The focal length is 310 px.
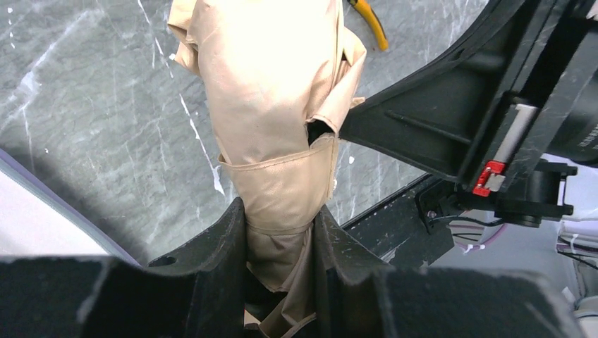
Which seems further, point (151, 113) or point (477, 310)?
point (151, 113)

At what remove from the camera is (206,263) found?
3.01 inches

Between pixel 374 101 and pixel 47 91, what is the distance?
279 millimetres

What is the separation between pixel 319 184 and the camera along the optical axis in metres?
0.12

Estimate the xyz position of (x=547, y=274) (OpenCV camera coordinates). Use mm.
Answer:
(520, 217, 627)

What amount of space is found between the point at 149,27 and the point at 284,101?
27.6cm

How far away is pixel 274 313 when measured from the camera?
13.0 cm

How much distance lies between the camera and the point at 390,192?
439 millimetres

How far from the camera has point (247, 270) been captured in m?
0.13

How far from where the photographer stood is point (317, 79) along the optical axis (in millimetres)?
99

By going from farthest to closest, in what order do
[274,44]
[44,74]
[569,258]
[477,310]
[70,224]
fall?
[569,258] > [44,74] > [70,224] > [274,44] > [477,310]

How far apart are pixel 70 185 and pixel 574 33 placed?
35.5cm

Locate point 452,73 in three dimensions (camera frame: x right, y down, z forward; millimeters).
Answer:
(79, -50, 155)

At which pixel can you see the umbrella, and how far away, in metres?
(271,105), 0.096 metres

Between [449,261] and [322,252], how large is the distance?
47.5 centimetres

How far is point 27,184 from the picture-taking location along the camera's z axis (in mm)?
221

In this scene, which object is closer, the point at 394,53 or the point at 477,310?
the point at 477,310

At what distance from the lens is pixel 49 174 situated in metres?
0.26
